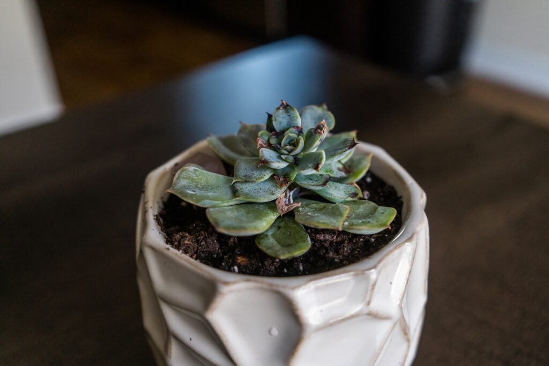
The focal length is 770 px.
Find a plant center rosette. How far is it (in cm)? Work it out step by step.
Position in the image: (284, 183)
Edges: (173, 181), (395, 210)
Size in pixels = √((395 - 173)² + (210 - 181)²) = 224 px
Real size ≈ 8.0 cm
Distance from the camera = focal length · real size / size in pixels = 770 · 8.0 / 224 = 27.5 cm
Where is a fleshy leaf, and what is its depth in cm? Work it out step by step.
Position in the image: (203, 187)
Edges: (173, 180), (242, 201)
Size in pixels = √((242 - 173)² + (201 - 180)²) = 72 px
Real size ≈ 2.5 cm
Distance from the camera = focal length · real size / size in pixels = 770 · 2.5 / 72 = 26.7 cm
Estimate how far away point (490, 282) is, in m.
0.371
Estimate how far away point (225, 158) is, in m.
0.301
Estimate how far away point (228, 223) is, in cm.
25.7
